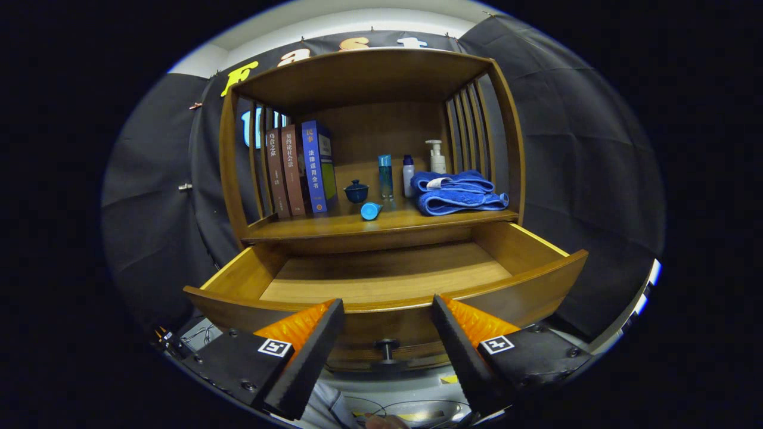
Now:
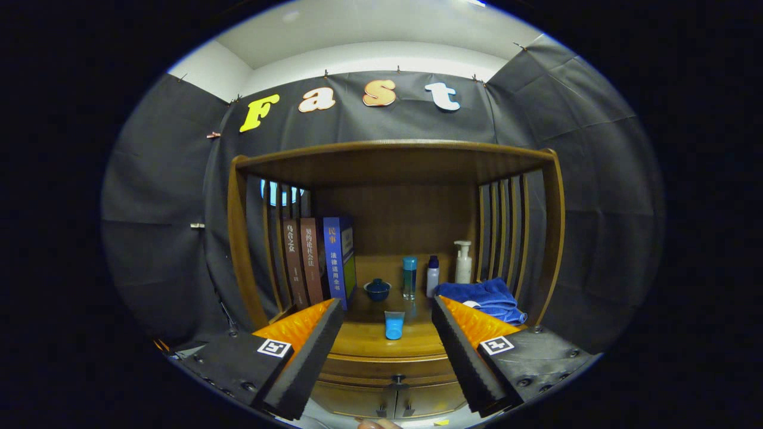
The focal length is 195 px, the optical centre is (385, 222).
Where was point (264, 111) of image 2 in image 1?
[244, 75]
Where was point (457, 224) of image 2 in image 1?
[428, 132]
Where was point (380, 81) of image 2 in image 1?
[354, 38]
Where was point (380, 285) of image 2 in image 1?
[358, 185]
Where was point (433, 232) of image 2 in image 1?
[406, 141]
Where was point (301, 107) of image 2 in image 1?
[279, 63]
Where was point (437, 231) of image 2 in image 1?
[410, 139]
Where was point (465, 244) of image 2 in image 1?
[435, 142]
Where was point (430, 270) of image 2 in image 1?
[405, 167]
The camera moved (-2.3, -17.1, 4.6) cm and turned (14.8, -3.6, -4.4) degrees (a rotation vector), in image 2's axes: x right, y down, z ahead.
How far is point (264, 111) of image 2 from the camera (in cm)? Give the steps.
Match in image 1: (244, 75)
Lens distortion: too large to triangulate
Depth ≈ 82.7 cm
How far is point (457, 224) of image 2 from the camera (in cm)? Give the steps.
Match in image 1: (428, 132)
Lens distortion: too large to triangulate
Depth ≈ 57.9 cm
